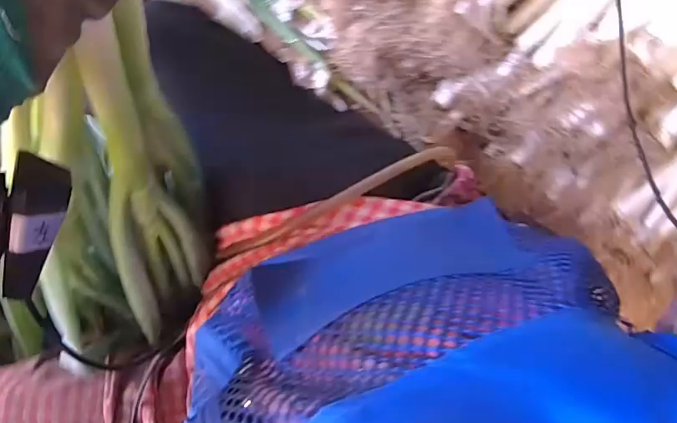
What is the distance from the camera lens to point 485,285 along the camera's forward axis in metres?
0.247

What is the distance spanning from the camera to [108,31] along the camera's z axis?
0.218m

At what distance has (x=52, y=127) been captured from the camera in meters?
0.250

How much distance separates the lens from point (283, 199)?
0.445 m

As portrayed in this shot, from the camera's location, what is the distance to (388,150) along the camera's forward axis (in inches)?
18.38

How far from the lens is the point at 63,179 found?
213 millimetres

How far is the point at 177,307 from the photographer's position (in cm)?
50.4

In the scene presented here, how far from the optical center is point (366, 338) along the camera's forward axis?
8.93 inches

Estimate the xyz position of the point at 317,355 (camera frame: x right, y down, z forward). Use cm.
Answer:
(-1.1, 6.7, 23.4)

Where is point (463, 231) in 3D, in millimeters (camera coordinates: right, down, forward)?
(75, 13, 303)

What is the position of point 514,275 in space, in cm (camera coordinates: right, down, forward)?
(9.0, 3.4, 25.3)

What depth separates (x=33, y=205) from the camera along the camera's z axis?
20.2 cm

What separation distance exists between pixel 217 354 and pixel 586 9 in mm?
596
